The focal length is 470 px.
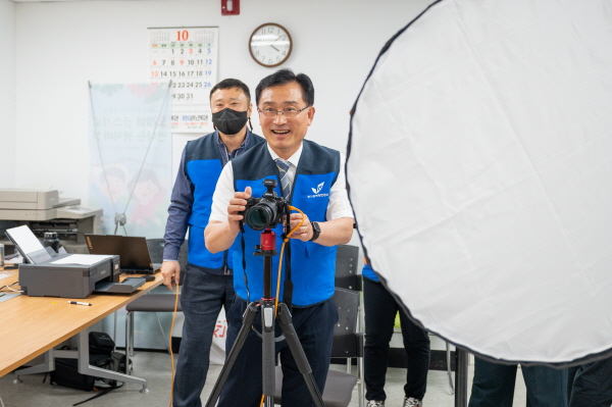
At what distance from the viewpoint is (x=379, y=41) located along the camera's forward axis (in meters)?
3.50

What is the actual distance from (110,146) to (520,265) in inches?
147

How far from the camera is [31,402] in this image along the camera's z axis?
9.10 ft

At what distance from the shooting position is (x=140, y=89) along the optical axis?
12.1ft

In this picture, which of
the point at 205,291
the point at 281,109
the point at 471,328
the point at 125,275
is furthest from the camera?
the point at 125,275

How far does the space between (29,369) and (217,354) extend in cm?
123

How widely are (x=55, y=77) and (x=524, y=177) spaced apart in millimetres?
4096

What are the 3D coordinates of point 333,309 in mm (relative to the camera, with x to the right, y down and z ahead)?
(87, 342, 1528)

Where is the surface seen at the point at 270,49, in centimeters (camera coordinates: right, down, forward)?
(-26, -116, 356)

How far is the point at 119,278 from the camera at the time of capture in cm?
264

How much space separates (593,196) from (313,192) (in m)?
0.96

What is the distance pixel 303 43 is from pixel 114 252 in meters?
2.01

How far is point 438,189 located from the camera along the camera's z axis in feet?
1.75

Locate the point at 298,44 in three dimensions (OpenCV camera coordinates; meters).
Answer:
(-0.06, -1.19, 3.56)

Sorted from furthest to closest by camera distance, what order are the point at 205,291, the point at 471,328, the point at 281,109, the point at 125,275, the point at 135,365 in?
the point at 135,365, the point at 125,275, the point at 205,291, the point at 281,109, the point at 471,328

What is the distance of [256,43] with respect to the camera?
356cm

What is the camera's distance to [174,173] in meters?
3.75

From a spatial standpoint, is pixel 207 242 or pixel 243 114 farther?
pixel 243 114

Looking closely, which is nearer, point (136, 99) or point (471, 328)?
point (471, 328)

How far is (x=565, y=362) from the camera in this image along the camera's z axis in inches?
21.0

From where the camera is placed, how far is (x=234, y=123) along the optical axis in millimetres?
2045

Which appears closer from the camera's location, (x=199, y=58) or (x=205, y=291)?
(x=205, y=291)

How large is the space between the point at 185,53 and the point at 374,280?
2.34 m
